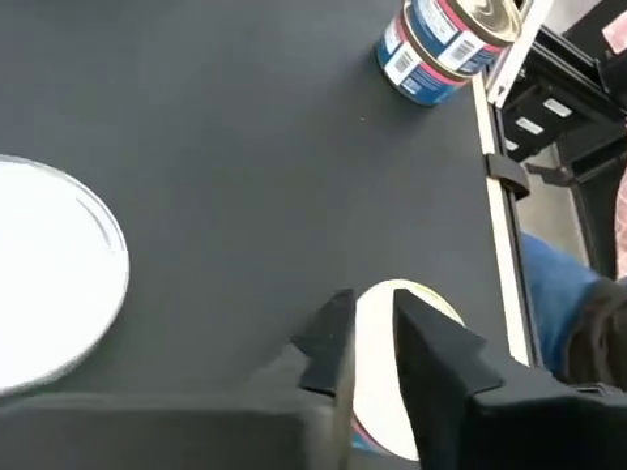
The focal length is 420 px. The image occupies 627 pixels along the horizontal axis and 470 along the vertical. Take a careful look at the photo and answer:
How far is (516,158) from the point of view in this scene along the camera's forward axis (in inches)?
25.45

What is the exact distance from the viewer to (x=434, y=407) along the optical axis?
7.1 cm

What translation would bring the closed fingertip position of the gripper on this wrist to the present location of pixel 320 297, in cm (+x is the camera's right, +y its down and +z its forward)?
(-1.0, 1.6, 13.8)

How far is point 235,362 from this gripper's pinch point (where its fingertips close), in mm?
121

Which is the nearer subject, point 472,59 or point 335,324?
point 335,324

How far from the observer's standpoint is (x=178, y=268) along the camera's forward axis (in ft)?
0.706

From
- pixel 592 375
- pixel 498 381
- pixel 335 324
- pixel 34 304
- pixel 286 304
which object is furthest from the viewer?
pixel 592 375

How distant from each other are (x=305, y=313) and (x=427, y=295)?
0.068 meters

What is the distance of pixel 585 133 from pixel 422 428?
8.173 ft

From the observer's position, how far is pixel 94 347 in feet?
0.605

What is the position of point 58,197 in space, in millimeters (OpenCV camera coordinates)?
(-101, -15, 171)

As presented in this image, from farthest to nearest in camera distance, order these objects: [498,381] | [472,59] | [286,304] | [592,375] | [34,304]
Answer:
[592,375], [472,59], [286,304], [34,304], [498,381]

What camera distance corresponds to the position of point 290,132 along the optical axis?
286 mm

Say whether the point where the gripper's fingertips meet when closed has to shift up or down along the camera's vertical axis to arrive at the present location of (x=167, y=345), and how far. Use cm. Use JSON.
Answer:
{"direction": "down", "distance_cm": 3.1}

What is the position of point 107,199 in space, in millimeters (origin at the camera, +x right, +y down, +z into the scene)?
(-101, -18, 212)

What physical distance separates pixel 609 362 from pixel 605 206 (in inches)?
66.52

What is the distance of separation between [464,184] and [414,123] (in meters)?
0.067

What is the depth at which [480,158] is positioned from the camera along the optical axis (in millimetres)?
383

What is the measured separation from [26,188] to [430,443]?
0.171 meters

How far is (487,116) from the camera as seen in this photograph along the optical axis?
0.422 meters

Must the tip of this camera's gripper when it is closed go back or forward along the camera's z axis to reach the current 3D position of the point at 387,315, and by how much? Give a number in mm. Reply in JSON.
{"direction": "forward", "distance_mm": 100}

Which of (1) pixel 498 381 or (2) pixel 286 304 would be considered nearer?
(1) pixel 498 381

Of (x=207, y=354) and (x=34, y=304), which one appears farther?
(x=207, y=354)

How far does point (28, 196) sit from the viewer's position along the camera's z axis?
0.167m

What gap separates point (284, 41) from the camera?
1.042 ft

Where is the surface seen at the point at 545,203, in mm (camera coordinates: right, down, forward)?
(1096, -151, 1950)

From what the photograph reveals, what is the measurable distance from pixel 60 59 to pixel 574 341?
730 mm
